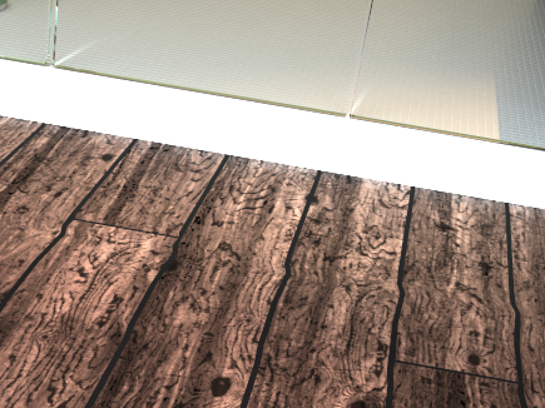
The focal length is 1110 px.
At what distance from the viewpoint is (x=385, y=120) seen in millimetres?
2447

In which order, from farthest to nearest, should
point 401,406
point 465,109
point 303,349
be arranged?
1. point 465,109
2. point 303,349
3. point 401,406

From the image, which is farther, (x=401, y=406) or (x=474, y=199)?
(x=474, y=199)

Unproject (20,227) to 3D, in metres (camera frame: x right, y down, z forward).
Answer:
(-0.46, 0.04, 2.08)

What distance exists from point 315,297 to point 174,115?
2.29ft

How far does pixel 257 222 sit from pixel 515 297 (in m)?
0.53

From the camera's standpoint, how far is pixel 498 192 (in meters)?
2.46

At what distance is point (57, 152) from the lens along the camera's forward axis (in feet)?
7.91

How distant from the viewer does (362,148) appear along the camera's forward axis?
8.06 feet

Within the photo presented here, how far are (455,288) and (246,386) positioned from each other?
1.77 ft

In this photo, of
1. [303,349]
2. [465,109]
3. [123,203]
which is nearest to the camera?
[303,349]

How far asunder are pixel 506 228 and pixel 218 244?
0.64 m

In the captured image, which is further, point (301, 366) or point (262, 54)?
point (262, 54)

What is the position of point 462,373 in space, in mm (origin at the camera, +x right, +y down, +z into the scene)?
(311, 277, 1807)

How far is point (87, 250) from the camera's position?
203 cm

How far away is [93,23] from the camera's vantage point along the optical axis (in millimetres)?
2453

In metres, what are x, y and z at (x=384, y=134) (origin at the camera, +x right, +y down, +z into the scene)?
(0.25, -0.15, 2.43)

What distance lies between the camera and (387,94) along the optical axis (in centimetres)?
242

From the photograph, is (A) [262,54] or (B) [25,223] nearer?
(B) [25,223]

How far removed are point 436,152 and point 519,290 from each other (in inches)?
18.0

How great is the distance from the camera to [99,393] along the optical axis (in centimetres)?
164

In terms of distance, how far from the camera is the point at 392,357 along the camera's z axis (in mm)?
1826

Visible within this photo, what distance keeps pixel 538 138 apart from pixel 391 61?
365 mm
